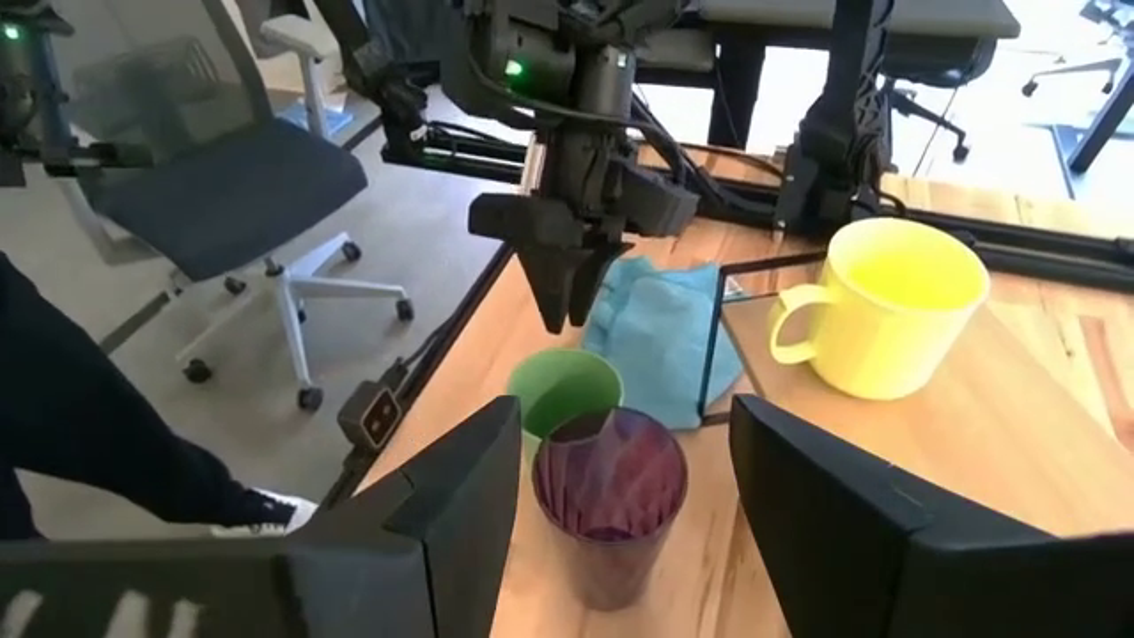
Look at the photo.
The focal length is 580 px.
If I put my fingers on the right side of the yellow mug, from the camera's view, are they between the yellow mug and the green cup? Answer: no
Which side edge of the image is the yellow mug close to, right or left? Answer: right
